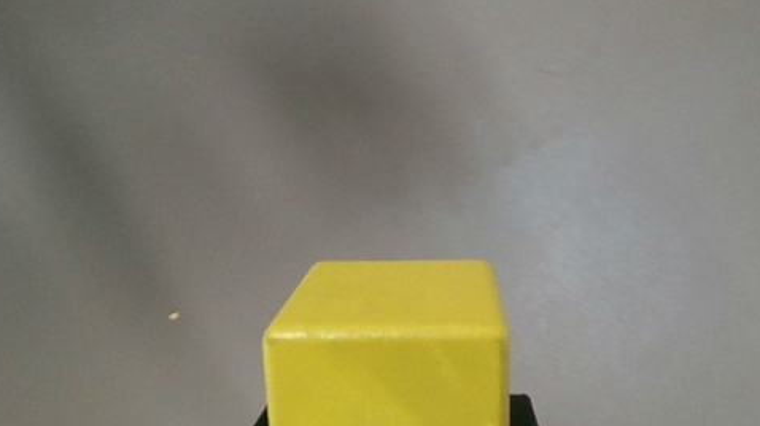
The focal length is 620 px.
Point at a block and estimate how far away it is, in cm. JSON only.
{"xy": [388, 353], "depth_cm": 12.4}
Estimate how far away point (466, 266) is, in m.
0.167
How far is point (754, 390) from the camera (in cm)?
40.4
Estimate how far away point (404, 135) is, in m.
0.394
